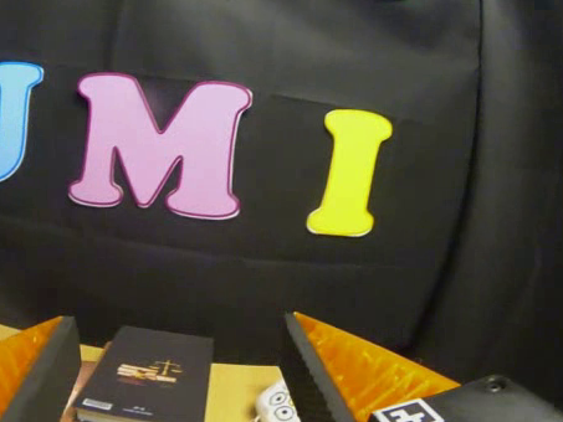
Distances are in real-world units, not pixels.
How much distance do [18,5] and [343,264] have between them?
97.8 centimetres

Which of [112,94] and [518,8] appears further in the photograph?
[518,8]

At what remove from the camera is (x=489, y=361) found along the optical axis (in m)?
0.877

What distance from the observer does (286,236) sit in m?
0.867

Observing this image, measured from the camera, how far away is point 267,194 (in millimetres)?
837

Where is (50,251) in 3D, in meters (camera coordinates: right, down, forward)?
(-0.470, 0.111, 0.748)

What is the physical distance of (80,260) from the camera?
2.518ft

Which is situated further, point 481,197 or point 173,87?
point 481,197

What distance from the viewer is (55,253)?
0.752m

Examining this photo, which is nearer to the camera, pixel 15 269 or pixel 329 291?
pixel 15 269

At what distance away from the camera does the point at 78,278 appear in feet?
2.539

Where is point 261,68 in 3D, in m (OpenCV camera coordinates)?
(-0.032, -0.327, 0.778)

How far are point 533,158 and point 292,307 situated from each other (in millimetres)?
694

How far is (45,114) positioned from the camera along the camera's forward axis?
2.262ft

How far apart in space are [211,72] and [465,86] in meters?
0.634

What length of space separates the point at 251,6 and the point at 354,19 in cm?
23.7

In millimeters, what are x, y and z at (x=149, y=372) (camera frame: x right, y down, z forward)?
(-165, 264, 504)

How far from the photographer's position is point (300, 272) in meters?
0.893

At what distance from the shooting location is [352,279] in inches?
36.74

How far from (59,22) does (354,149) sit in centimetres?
70.2

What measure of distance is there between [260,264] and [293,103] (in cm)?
39.2
